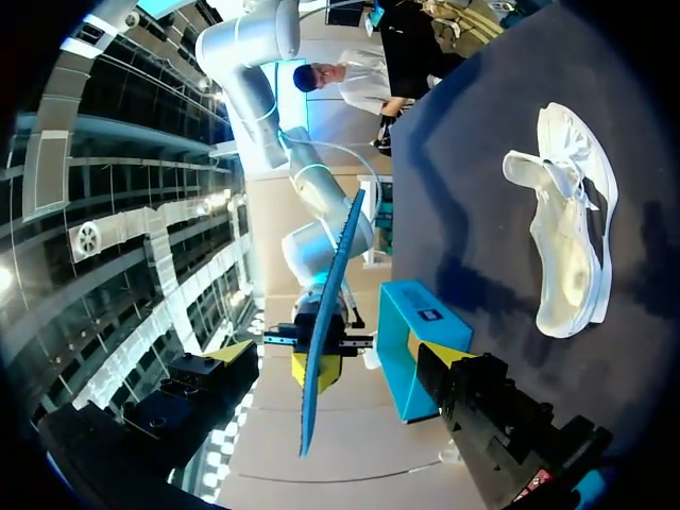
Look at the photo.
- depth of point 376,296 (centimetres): 286.4
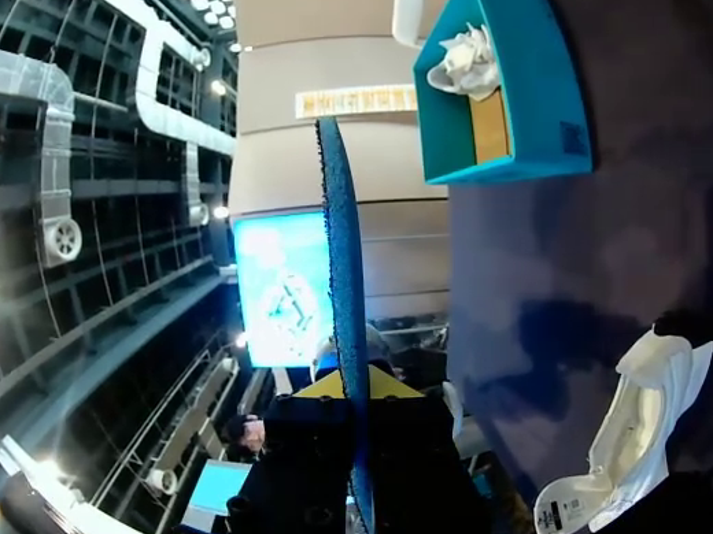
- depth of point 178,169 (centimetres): 457.1
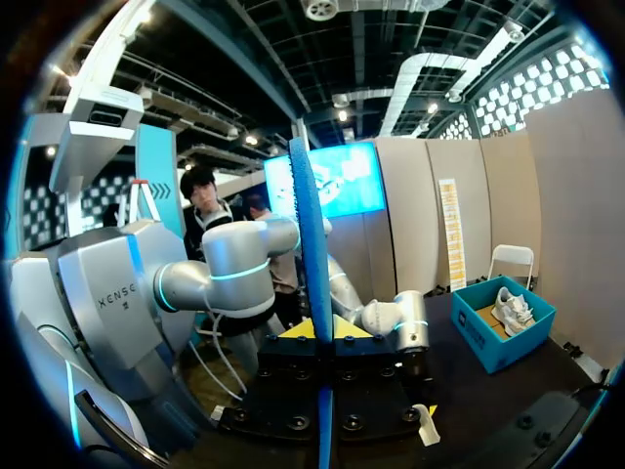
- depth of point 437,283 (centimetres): 218.9
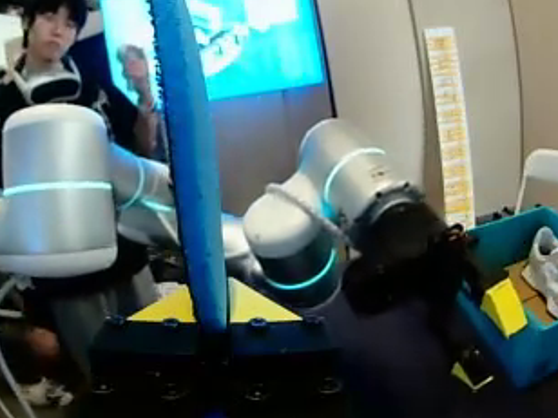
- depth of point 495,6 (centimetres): 196.9
